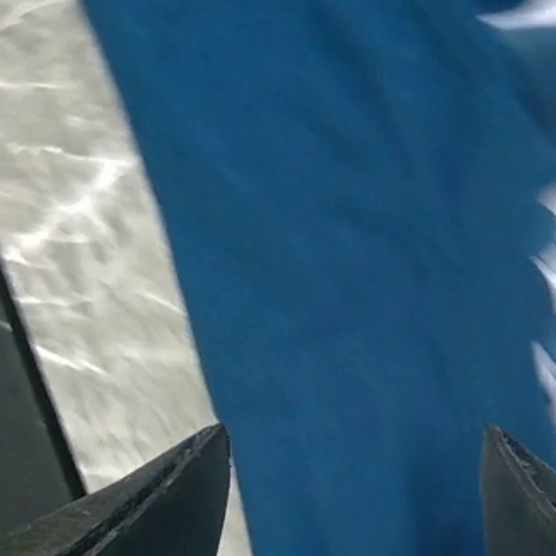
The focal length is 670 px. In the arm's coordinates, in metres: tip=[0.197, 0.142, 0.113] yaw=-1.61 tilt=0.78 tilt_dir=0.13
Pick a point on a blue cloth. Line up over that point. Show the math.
Blue cloth: at (348, 147)
Spot straight below the gripper: (399, 392)
Gap right in the picture ~ -0.016 m
Gap up in the picture ~ 0.080 m
Picture right, in the arm's axes = (cos(yaw), sin(yaw)) = (cos(-1.61), sin(-1.61)) = (-0.039, -0.999)
Picture up, in the arm's axes = (-sin(yaw), cos(yaw)) = (0.999, -0.039)
Move = gap right * picture right + gap up * picture up = -0.016 * (-0.039, -0.999) + 0.080 * (0.999, -0.039) = (0.081, 0.013) m
Target = tip + move = (0.197, 0.142) + (0.081, 0.013) = (0.278, 0.155) m
Distance to move = sqrt(0.081**2 + 0.013**2) = 0.082 m
Lined up before the move (within 0.02 m)? 0.082 >= 0.02, so no
